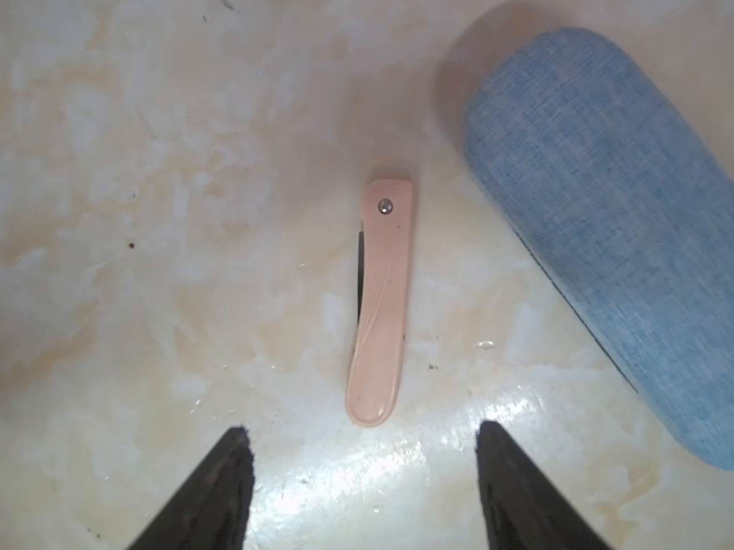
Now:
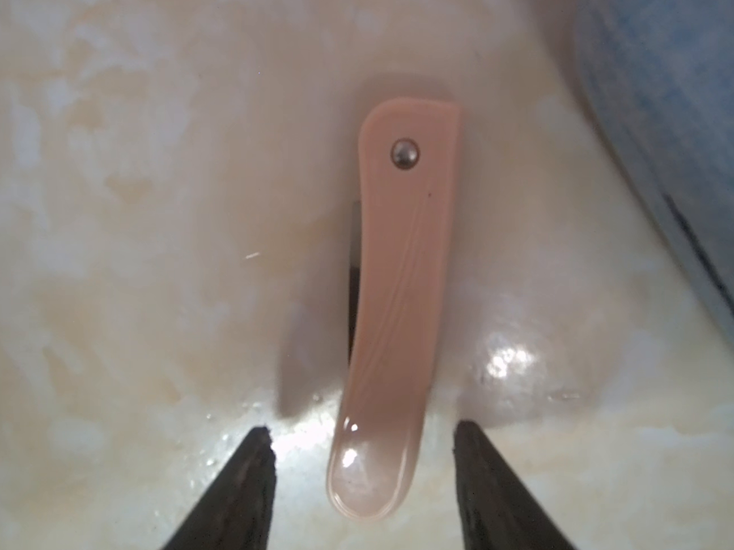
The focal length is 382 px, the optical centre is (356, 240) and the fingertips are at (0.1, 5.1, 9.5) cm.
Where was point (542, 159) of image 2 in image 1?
[459, 208]
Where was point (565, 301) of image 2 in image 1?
[480, 287]
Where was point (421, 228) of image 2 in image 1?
[395, 245]
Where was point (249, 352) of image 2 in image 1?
[299, 323]
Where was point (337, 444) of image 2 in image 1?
[352, 378]
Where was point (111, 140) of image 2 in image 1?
[227, 202]
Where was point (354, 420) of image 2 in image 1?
[361, 360]
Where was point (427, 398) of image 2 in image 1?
[405, 347]
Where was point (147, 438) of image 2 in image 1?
[232, 385]
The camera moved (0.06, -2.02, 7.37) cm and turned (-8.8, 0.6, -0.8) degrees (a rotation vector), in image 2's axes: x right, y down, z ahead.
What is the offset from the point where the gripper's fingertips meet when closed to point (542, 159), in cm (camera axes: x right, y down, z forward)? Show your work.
Match in image 1: (459, 208)
Lens distortion: small
Corrected for the turn = (459, 208) rotated by (8.8, -0.6, 0.8) degrees = (458, 149)
Shift in x = 458 - 542 = -84 px
Pixels from centre = 458 - 356 = 102 px
Depth = (focal length * move right - pixels from centre * move ahead) / shift = (382 * 0.06 - 102 * 7.37) / (-84) = (22.92 - 751.74) / (-84) = -728.82 / (-84) = 8.7 cm
Right of the camera = (x - centre x) * depth / focal length = (542 - 356) * 8.7 / 382 = 4.2 cm
Down from the camera = (y - centre y) * depth / focal length = (159 - 240) * 8.7 / 382 = -1.8 cm
Offset = (right, down, depth) - fingertips = (4.2, -1.8, 8.7) - (0.1, 5.1, 9.5) = (4.1, -6.9, -0.8) cm
Is that point where the fingertips would close? no
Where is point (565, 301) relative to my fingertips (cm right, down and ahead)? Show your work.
Match in image 1: (480, 287)
Lens distortion: small
Corrected for the turn = (480, 287) rotated by (8.8, -0.6, 0.8) degrees = (474, 230)
Shift in x = 474 - 565 = -91 px
Pixels from centre = 474 - 356 = 118 px
Depth = (focal length * move right - pixels from centre * move ahead) / shift = (382 * 0.06 - 118 * 7.37) / (-91) = (22.92 - 869.66) / (-91) = -846.74 / (-91) = 9.3 cm
Right of the camera = (x - centre x) * depth / focal length = (565 - 356) * 9.3 / 382 = 5.1 cm
Down from the camera = (y - centre y) * depth / focal length = (301 - 240) * 9.3 / 382 = 1.5 cm
Offset = (right, down, depth) - fingertips = (5.1, 1.5, 9.3) - (0.1, 5.1, 9.5) = (5.0, -3.6, -0.2) cm
Is that point where the fingertips would close? no
